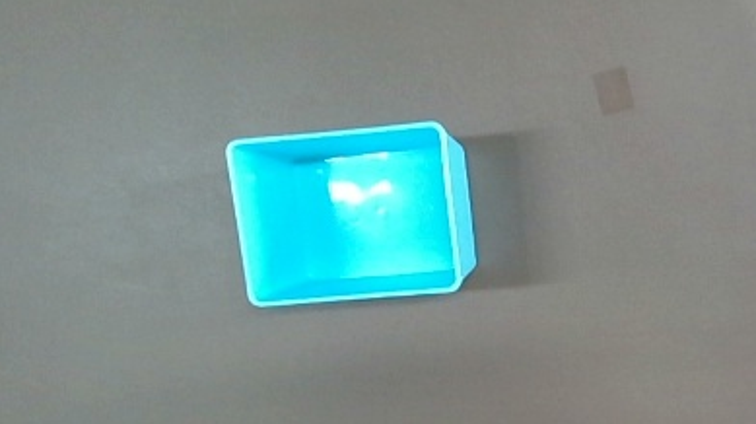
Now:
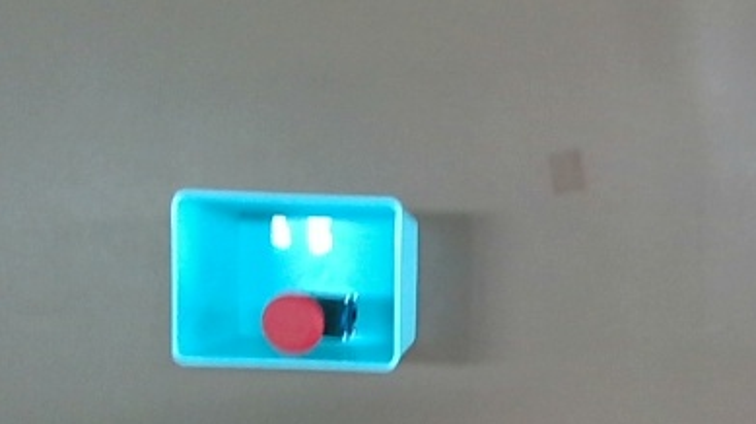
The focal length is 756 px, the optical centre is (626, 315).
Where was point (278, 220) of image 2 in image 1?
[334, 163]
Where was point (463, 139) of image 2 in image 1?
[505, 66]
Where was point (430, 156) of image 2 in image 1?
[474, 87]
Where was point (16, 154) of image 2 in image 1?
[85, 123]
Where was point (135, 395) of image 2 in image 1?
[219, 347]
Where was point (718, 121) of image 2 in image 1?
out of view
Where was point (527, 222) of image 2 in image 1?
[577, 146]
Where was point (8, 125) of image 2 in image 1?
[74, 96]
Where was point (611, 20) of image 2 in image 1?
out of view
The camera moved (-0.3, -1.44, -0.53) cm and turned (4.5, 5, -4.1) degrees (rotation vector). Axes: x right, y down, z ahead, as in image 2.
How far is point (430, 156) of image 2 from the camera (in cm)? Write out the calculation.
Match in image 1: (474, 87)
Lens distortion: small
Without the rotation = (474, 87) rotated by (-4.5, -5, 4.1) degrees = (423, 134)
Disparity in y = 134 - 156 = -22 px
Pixels from centre = 134 - 315 = -181 px
Depth = (focal length × move down - pixels from centre × move ahead) / disparity = (756 × (-1.44) - (-181) × (-0.53)) / (-22) = (-1088.64 - 95.93) / (-22) = -1184.57 / (-22) = 53.8 cm
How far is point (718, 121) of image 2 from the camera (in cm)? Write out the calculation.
Match in image 1: out of view, so can't triangulate
Depth by eye ≈ 54.5 cm
